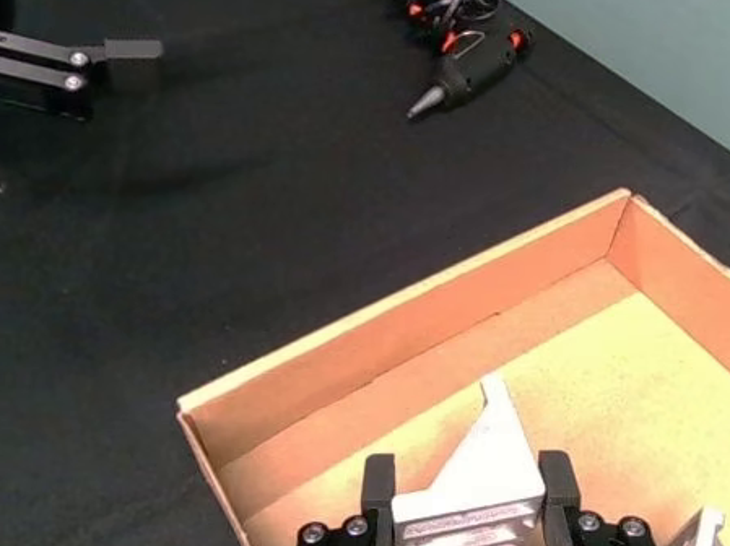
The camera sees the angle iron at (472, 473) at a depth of 0.150 metres.
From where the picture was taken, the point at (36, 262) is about 0.284 metres away.
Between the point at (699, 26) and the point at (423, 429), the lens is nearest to the point at (423, 429).
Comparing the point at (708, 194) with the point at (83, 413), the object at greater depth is the point at (708, 194).
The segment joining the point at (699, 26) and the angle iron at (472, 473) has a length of 0.636 metres.
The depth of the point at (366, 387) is 0.246 metres.
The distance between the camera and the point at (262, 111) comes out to 0.361 metres.
